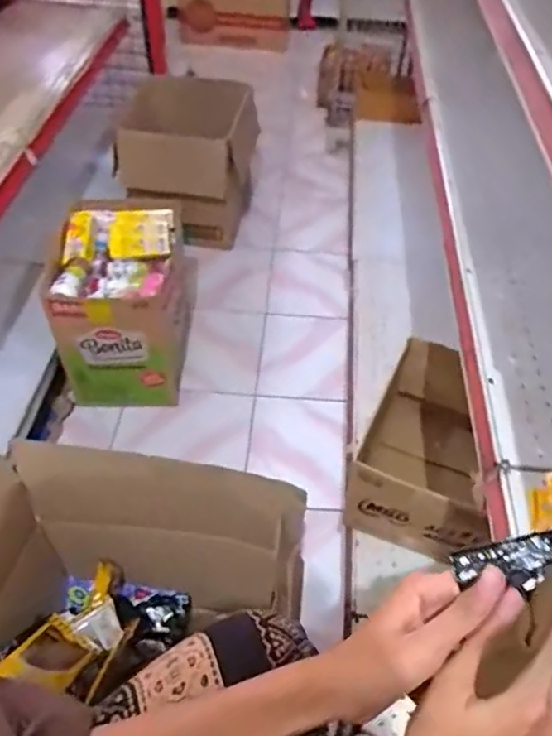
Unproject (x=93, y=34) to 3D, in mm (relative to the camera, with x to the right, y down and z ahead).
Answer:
(-481, -879, 1692)

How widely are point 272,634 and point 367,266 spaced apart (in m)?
1.227

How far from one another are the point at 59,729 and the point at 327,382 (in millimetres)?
1138

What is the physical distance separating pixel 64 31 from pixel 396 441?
1.446 m

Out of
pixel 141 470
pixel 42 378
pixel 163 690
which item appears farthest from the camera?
pixel 42 378

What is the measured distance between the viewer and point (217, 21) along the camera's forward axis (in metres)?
2.613

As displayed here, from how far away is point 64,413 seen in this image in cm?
134.4

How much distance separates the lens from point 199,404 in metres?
1.365

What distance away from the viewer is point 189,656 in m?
0.400

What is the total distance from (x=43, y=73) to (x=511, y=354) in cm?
153.8

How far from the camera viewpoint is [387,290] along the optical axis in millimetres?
1486

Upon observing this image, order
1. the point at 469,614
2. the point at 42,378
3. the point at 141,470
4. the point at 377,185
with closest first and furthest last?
the point at 469,614
the point at 141,470
the point at 42,378
the point at 377,185

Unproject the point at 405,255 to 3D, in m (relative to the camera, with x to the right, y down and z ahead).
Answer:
(0.326, -0.280, 1.521)

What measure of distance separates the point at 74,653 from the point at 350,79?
2.032 meters

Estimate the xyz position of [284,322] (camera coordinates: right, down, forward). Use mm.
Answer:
(22, -114, 1558)

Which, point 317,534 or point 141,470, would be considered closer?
point 141,470

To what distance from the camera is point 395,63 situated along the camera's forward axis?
2.234 meters

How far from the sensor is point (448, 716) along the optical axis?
30.8 cm

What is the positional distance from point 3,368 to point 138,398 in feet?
0.950

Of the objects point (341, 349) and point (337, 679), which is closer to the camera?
point (337, 679)

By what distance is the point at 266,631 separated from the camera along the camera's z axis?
1.360ft

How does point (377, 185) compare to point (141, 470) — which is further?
point (377, 185)

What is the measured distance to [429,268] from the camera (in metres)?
1.469
